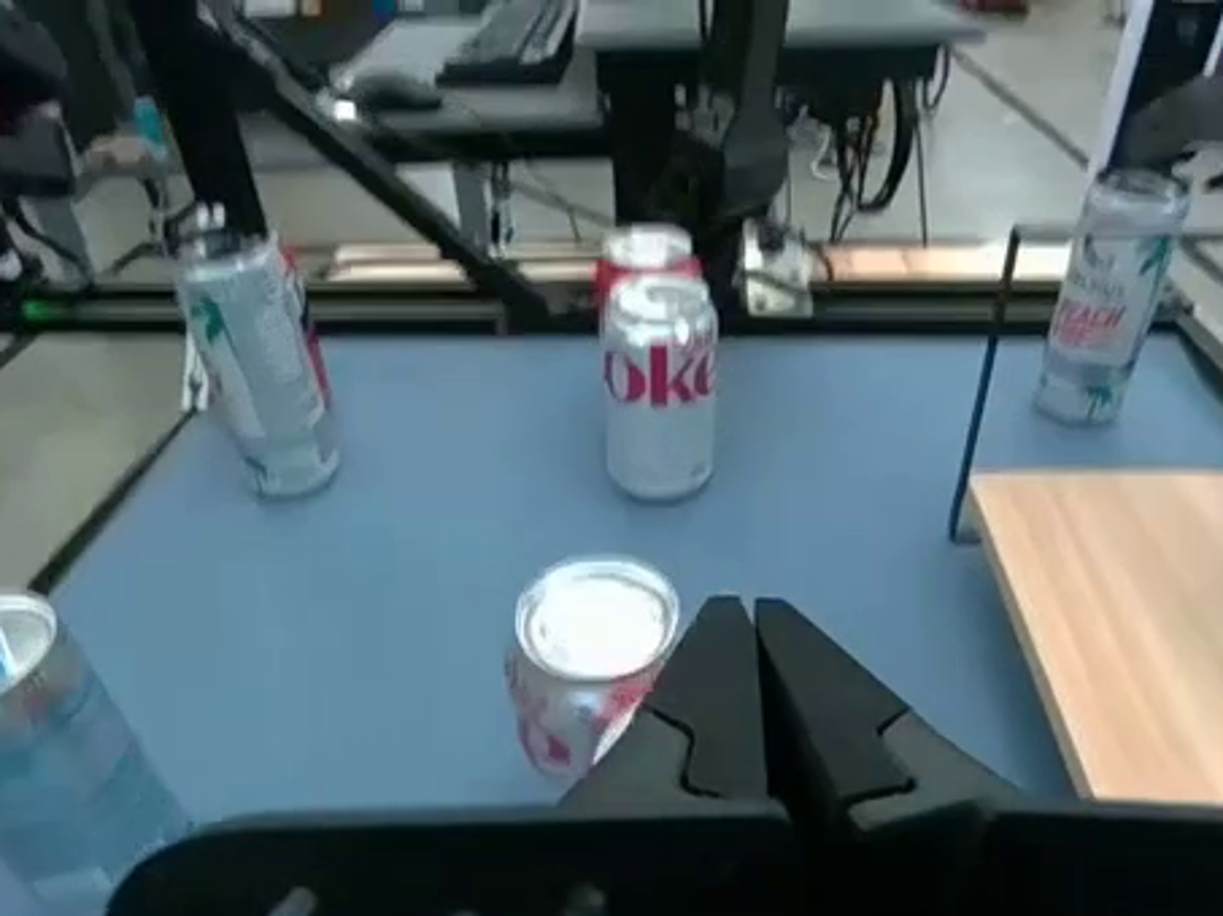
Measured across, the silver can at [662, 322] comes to 0.060 m.
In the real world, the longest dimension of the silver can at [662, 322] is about 0.129 m.
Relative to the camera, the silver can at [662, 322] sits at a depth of 0.463 m.
